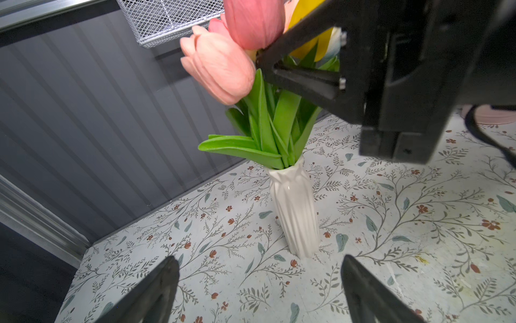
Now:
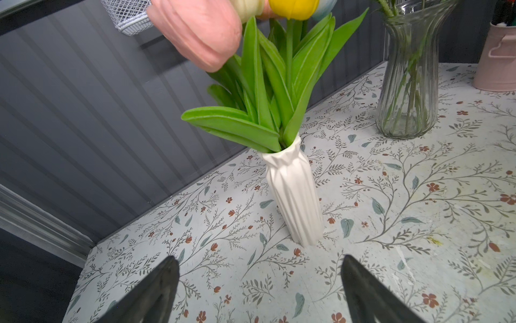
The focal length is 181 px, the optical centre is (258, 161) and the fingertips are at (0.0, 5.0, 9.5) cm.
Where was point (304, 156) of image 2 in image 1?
[305, 173]
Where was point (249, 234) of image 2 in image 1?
[247, 243]
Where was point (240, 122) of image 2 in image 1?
[248, 151]
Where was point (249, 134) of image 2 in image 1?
[255, 158]
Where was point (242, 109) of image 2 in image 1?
[249, 136]
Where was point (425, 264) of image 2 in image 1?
[412, 281]
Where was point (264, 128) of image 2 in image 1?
[268, 154]
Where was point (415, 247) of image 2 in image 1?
[404, 264]
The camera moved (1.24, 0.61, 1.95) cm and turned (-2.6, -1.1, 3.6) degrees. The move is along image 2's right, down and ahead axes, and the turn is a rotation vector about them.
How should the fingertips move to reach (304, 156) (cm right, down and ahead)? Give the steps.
In image 1: (305, 173)
Lens distortion: small
Corrected for the turn = (305, 173) rotated by (2.6, 1.1, -3.6) degrees = (309, 162)
Disparity in y = 162 − 156 = 6 px, too small to triangulate
Depth ≈ 21.8 cm
Right of the camera = (x − centre x) × depth ÷ focal length = (304 − 258) × 21.8 ÷ 181 = 5.5 cm
Down from the camera = (y − centre y) × depth ÷ focal length = (156 − 161) × 21.8 ÷ 181 = -0.6 cm
Offset = (right, down, depth) − fingertips = (5.5, -0.6, 21.8) − (0.0, 5.0, 9.5) = (5.5, -5.6, 12.3) cm
If I closed now, would that point be between the fingertips? no
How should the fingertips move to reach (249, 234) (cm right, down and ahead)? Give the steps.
In image 1: (247, 243)
Lens distortion: small
Corrected for the turn = (247, 243) rotated by (2.6, 1.1, -3.6) degrees = (255, 234)
Disparity in x = 255 − 249 = 6 px, too small to triangulate
Depth ≈ 34.8 cm
Right of the camera ≈ -1.7 cm
Down from the camera ≈ 13.2 cm
Offset = (right, down, depth) − fingertips = (-1.7, 13.2, 34.8) − (0.0, 5.0, 9.5) = (-1.7, 8.2, 25.3) cm
If I closed now, would that point be between the fingertips? no
